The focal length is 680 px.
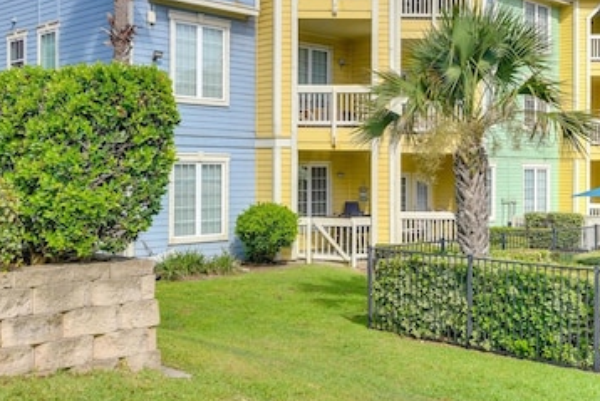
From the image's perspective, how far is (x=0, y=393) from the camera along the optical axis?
577 cm

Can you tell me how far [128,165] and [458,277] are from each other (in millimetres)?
5215

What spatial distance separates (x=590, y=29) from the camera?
26638 mm

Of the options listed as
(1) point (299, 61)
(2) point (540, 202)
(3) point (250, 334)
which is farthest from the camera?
(2) point (540, 202)

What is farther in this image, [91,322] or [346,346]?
[346,346]

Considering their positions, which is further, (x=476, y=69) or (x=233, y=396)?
(x=476, y=69)

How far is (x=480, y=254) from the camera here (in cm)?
1065

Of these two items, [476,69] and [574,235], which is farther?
[574,235]

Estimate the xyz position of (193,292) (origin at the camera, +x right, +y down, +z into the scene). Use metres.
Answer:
(-2.08, 1.80, 13.85)

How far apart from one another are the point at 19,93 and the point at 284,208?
10.8m

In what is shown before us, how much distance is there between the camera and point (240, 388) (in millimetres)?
6644

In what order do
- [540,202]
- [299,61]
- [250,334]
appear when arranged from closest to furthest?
[250,334]
[299,61]
[540,202]

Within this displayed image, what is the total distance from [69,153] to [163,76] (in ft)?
4.18

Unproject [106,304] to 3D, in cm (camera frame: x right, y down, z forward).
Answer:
(-186, 99, 685)

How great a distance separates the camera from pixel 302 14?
17.9 metres

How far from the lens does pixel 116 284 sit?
694cm

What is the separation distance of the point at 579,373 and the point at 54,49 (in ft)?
50.0

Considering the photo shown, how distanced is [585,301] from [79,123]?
6.51 meters

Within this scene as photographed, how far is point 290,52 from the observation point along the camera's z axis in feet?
58.7

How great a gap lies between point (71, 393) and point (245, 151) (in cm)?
1277

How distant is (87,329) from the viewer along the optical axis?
22.1ft

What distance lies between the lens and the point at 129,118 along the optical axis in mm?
7062

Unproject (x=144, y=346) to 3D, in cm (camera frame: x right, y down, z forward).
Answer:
(-154, 145, 707)
